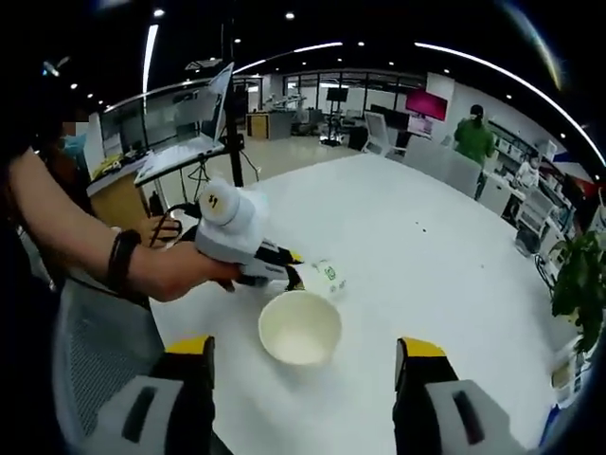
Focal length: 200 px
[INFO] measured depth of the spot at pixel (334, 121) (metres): 4.426
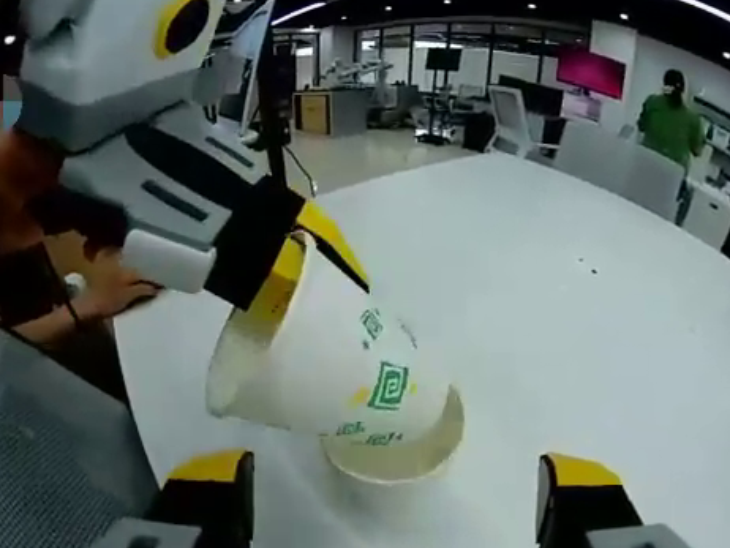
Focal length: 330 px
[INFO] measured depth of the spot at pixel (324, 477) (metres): 0.213
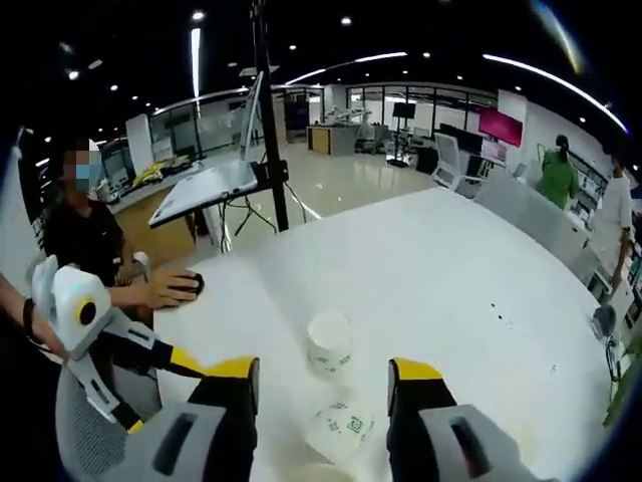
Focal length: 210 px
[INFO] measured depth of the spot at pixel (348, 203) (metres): 2.383
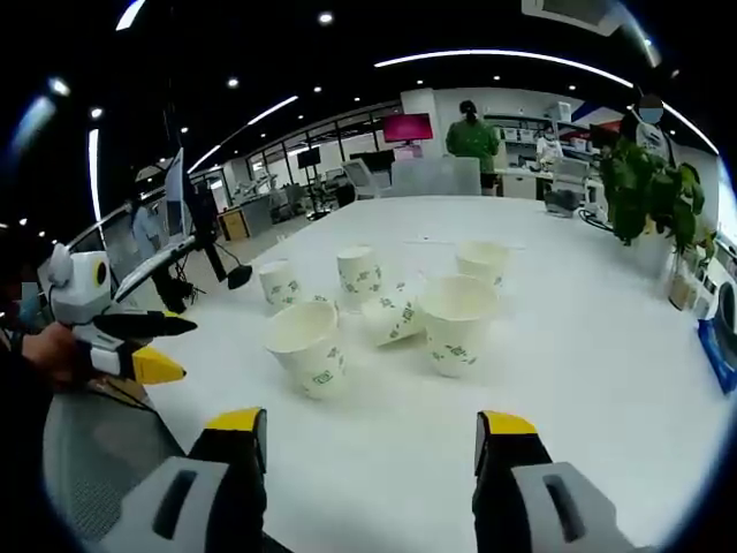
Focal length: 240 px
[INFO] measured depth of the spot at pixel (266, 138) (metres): 4.827
